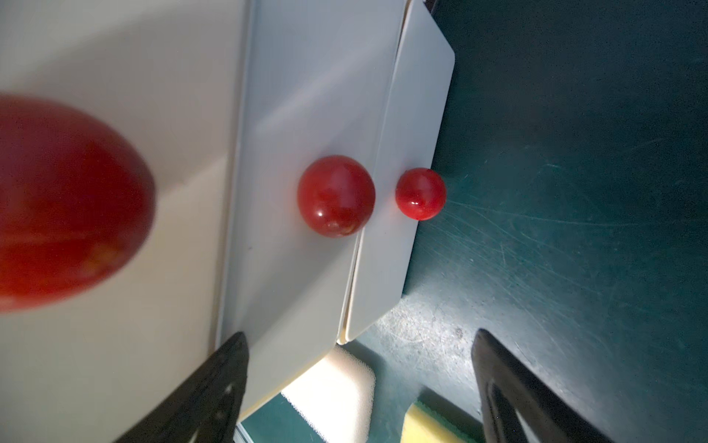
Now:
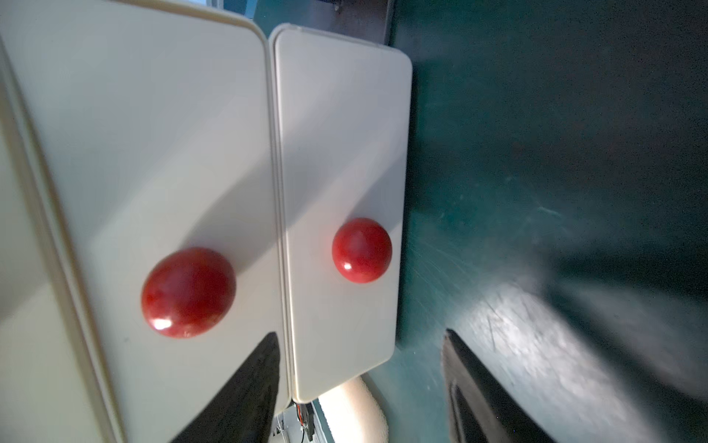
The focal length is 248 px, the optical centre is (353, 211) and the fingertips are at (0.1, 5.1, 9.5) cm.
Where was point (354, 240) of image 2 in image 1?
[421, 182]
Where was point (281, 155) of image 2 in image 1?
[388, 97]
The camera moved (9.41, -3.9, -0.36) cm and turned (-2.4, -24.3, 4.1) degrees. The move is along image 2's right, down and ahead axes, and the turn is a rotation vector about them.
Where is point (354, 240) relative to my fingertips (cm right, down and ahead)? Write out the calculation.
Same point in image 1: (421, 182)
Lens distortion: small
With the camera's turn undone = (421, 182) rotated by (2.4, 24.3, -4.1) degrees = (556, 152)
Shift in x = 556 - 354 = 202 px
Pixels from centre = 556 - 353 = 203 px
Depth = (focal length · move right - pixels from centre · move ahead) / shift = (248 · 9.41 - 203 · (-0.36)) / 202 = (2333.68 - (-73.08)) / 202 = 2406.76 / 202 = 11.9 cm
Right of the camera = (x - centre x) · depth / focal length = (354 - 353) · 11.9 / 248 = 0.0 cm
Down from the camera = (y - centre y) · depth / focal length = (240 - 211) · 11.9 / 248 = 1.4 cm
Offset = (right, down, depth) - fingertips = (0.0, 1.4, 11.9) - (0.1, 5.1, 9.5) = (-0.1, -3.7, 2.4) cm
Between the fingers? no
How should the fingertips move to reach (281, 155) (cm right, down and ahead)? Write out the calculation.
Same point in image 1: (388, 97)
Lens distortion: small
With the camera's turn undone = (388, 97) rotated by (2.4, 24.3, -4.1) degrees = (501, 57)
Shift in x = 501 - 281 = 220 px
Pixels from centre = 501 - 353 = 148 px
Depth = (focal length · move right - pixels from centre · move ahead) / shift = (248 · 9.41 - 148 · (-0.36)) / 220 = (2333.68 - (-53.28)) / 220 = 2386.96 / 220 = 10.8 cm
Right of the camera ≈ -3.2 cm
Down from the camera ≈ -2.3 cm
Offset = (right, down, depth) - fingertips = (-3.2, -2.3, 10.8) - (0.1, 5.1, 9.5) = (-3.3, -7.4, 1.3) cm
Between the fingers? no
